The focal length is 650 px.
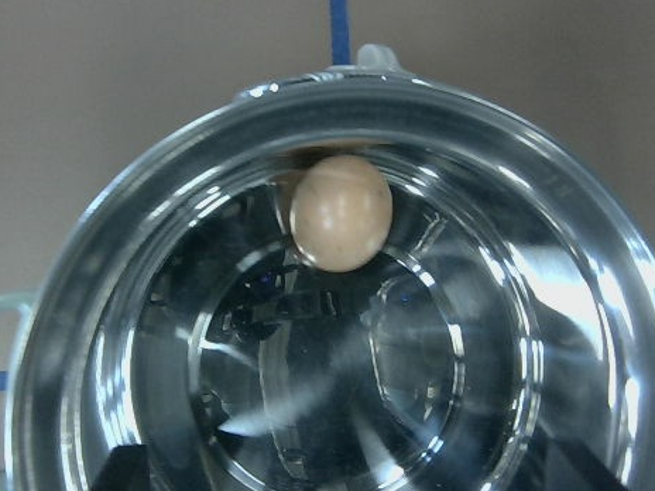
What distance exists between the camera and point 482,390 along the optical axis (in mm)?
319

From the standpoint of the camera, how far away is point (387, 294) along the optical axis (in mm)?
323

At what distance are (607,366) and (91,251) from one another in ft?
0.645

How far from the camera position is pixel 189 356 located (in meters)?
0.305

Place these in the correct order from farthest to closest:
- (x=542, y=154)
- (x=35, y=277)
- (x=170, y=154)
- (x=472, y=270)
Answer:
1. (x=35, y=277)
2. (x=472, y=270)
3. (x=542, y=154)
4. (x=170, y=154)

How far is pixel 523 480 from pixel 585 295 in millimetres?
96

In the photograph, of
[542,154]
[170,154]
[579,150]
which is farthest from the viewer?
[579,150]

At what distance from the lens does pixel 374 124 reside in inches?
9.11

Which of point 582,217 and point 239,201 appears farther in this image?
point 239,201

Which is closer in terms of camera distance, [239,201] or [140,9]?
[239,201]

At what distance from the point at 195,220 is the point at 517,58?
207 millimetres

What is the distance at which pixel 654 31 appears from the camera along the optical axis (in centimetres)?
37.8

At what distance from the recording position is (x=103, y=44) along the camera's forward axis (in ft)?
1.087

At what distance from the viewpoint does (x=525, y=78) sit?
1.206 feet

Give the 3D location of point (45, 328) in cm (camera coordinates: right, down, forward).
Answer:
(-9.2, 2.7, 21.0)

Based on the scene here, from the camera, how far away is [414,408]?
0.327 meters

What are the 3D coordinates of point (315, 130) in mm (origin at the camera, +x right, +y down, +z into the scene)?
(-4, -41, 229)

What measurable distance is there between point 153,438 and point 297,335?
8.1cm

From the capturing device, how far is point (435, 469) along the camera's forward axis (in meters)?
0.323

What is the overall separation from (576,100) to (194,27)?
0.710 ft

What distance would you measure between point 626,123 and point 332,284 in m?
0.198

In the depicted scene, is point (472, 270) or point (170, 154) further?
point (472, 270)

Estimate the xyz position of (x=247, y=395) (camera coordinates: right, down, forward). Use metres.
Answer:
(-0.039, 0.072, 0.316)
